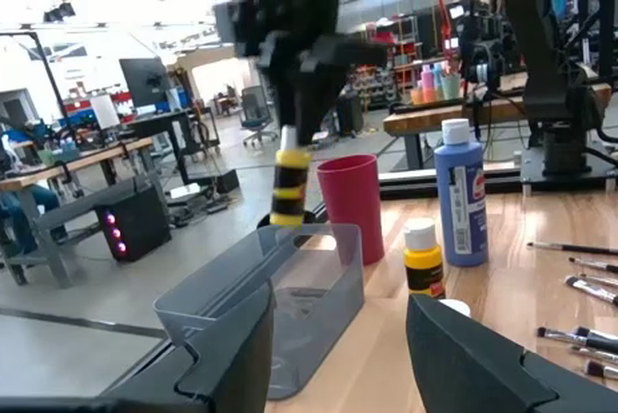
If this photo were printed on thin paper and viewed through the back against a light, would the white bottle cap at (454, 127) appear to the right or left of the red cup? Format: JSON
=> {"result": "left"}
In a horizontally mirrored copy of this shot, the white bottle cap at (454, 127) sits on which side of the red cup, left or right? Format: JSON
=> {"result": "left"}
